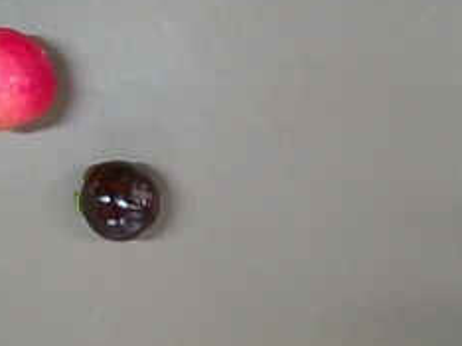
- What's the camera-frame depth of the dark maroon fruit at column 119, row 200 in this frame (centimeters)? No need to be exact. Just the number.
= 56
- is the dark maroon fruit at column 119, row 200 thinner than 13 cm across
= yes
